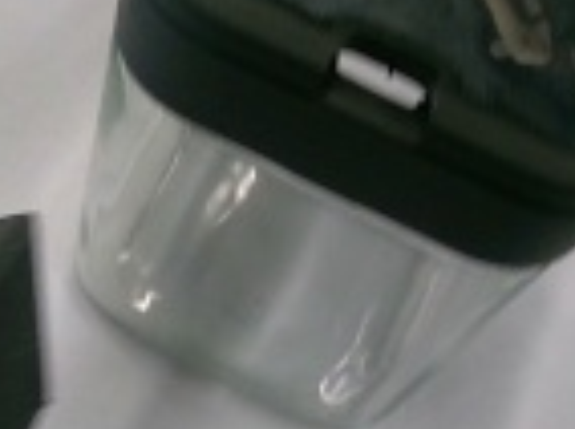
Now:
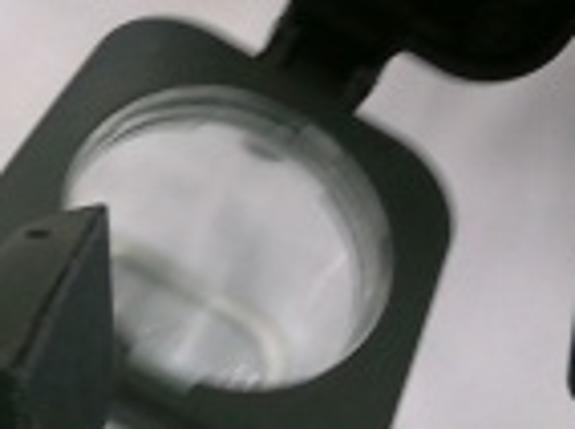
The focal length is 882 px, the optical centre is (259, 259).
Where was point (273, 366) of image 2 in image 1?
hidden
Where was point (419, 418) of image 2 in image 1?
out of view
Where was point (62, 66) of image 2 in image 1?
out of view
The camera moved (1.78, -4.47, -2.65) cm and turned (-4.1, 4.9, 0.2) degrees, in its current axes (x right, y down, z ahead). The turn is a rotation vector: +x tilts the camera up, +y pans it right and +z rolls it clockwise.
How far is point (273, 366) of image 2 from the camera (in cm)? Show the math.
Same point in image 1: hidden, so can't triangulate
Depth ≈ 23.0 cm
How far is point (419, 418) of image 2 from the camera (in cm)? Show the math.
Same point in image 1: out of view, so can't triangulate
Depth ≈ 23.8 cm
